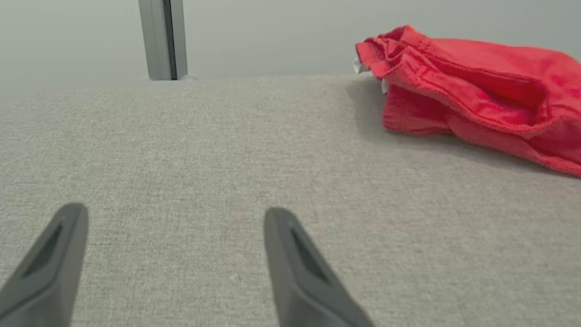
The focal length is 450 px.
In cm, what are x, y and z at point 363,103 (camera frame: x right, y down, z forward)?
(5.2, -4.4, 36.1)

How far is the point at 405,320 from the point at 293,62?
548mm

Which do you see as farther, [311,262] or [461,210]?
[461,210]

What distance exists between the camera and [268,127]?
0.32m

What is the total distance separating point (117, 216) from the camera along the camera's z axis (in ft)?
0.74

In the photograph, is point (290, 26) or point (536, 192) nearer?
point (536, 192)

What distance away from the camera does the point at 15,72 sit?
0.65m

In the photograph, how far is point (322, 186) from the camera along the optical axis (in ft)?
0.85

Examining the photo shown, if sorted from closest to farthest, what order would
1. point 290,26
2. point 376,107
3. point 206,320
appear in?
1. point 206,320
2. point 376,107
3. point 290,26

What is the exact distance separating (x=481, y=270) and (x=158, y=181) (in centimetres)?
16.7

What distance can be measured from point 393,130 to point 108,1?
1.578 ft

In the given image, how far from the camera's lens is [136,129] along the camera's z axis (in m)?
0.31

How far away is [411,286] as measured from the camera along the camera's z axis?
209 millimetres

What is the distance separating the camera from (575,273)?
22.5cm

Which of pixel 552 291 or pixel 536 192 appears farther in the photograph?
pixel 536 192

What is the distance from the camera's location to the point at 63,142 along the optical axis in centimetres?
28.8

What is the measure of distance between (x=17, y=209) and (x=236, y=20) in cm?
49.3

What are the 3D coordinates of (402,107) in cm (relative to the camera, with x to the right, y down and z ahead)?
(6.6, -3.4, 30.1)

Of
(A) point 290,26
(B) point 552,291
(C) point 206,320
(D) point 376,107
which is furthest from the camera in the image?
(A) point 290,26

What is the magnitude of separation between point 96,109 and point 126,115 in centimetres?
3.1

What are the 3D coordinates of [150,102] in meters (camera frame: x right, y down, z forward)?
(-0.114, -0.051, 0.354)

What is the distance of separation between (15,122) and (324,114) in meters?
0.24

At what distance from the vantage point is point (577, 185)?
282 millimetres
